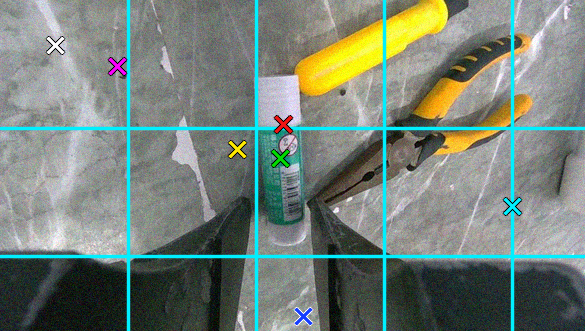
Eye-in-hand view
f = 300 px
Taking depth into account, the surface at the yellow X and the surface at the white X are 8 cm apart.
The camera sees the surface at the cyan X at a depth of 25 cm.
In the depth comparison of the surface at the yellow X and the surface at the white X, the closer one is the surface at the white X.
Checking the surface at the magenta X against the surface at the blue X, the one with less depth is the surface at the magenta X.
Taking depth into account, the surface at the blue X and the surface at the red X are 13 cm apart.
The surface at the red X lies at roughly 13 cm from the camera.
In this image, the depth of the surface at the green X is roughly 13 cm.
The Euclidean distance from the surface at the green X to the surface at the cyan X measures 22 cm.
